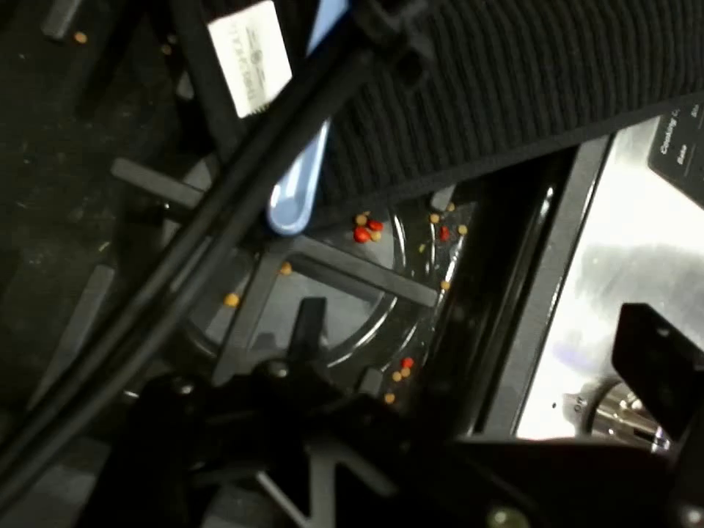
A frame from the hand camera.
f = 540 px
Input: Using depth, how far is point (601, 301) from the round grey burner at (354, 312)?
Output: 13.6 cm.
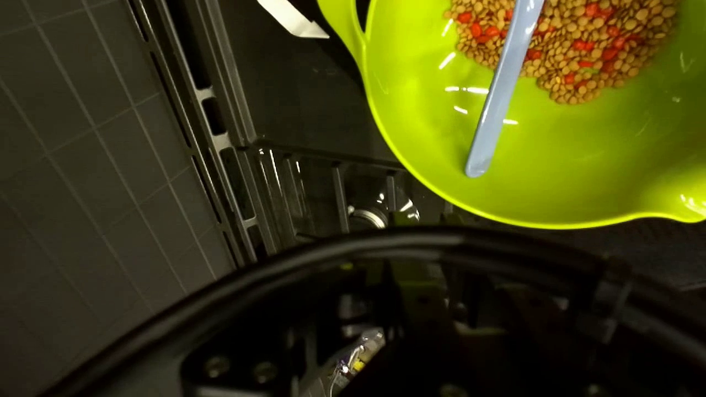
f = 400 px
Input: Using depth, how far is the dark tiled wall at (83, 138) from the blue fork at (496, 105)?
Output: 37.4 cm.
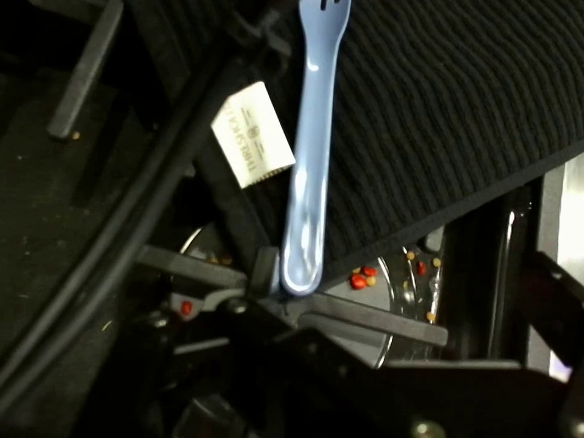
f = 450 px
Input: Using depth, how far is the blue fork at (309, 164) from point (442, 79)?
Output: 8.6 cm.
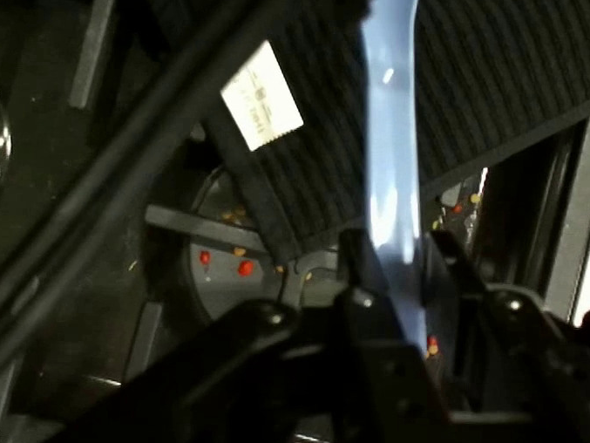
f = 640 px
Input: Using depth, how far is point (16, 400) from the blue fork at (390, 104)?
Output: 28.2 cm.
